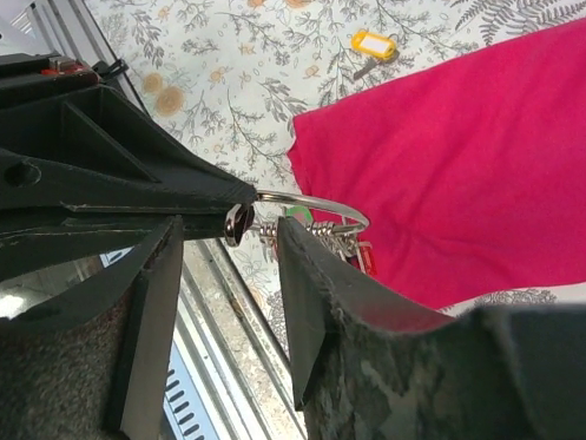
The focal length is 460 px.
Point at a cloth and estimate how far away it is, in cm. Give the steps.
Position in the image: (471, 158)
Edges: (441, 65), (508, 289)
Apparent size = sqrt((508 - 441)**2 + (289 - 65)**2) = 234 px
Actual size ~ 21.1 cm
Depth = focal length * actual size / apparent size = 460 * 21.1 / 234 = 41.5 cm
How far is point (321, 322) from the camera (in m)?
0.08
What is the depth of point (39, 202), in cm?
13.9
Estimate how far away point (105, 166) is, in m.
0.17
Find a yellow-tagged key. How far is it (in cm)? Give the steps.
Position in the image: (366, 43)
Edges: (352, 37), (394, 52)
Apparent size = sqrt((394 - 352)**2 + (52 - 37)**2) = 45 px
Actual size ~ 4.9 cm
Depth = focal length * actual size / apparent size = 460 * 4.9 / 45 = 50.1 cm
